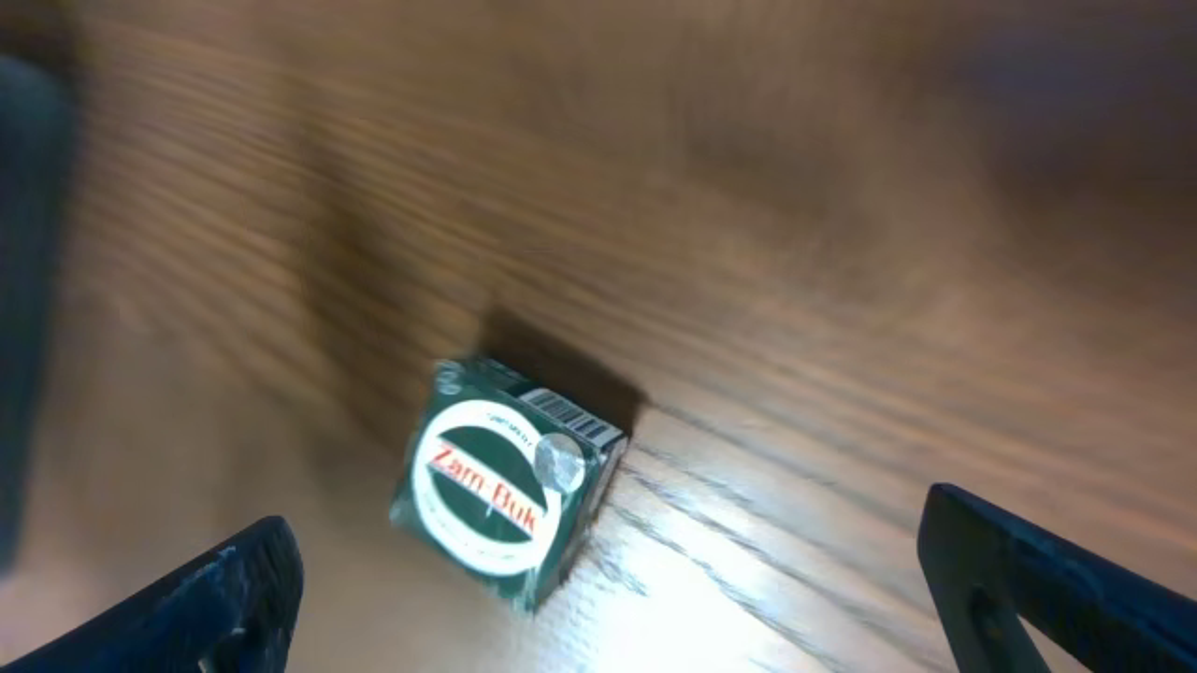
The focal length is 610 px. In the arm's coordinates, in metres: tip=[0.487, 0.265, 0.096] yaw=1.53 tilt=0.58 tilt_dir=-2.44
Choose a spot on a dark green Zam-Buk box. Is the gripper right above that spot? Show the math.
Dark green Zam-Buk box: at (513, 455)
Spot straight below the gripper: (727, 445)
Error right in the image ≈ -0.062 m
Error up in the image ≈ -0.005 m
Image right, in the arm's axes = (cos(yaw), sin(yaw)) = (cos(1.53), sin(1.53)) = (0.041, 0.999)
Image up, in the arm's axes = (-sin(yaw), cos(yaw)) = (-0.999, 0.041)
Move = error right × image right + error up × image up = -0.062 × (0.041, 0.999) + (-0.005) × (-0.999, 0.041) = (0.002, -0.062) m
Goal = tip + move = (0.487, 0.265) + (0.002, -0.062) = (0.489, 0.203) m
Distance to move = √(0.002² + (-0.062)²) = 0.062 m
Lined up (within 0.02 m)? 0.062 ≥ 0.02, so no
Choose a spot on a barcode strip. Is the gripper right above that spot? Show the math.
Barcode strip: at (543, 399)
Spot straight below the gripper: (727, 445)
Error right in the image ≈ -0.057 m
Error up in the image ≈ 0.013 m
Image right, in the arm's axes = (cos(yaw), sin(yaw)) = (cos(1.53), sin(1.53)) = (0.041, 0.999)
Image up, in the arm's axes = (-sin(yaw), cos(yaw)) = (-0.999, 0.041)
Move = error right × image right + error up × image up = -0.057 × (0.041, 0.999) + 0.013 × (-0.999, 0.041) = (-0.015, -0.056) m
Goal = tip + move = (0.487, 0.265) + (-0.015, -0.056) = (0.472, 0.209) m
Distance to move = √((-0.015)² + (-0.056)²) = 0.058 m
Lined up (within 0.02 m)? 0.058 ≥ 0.02, so no
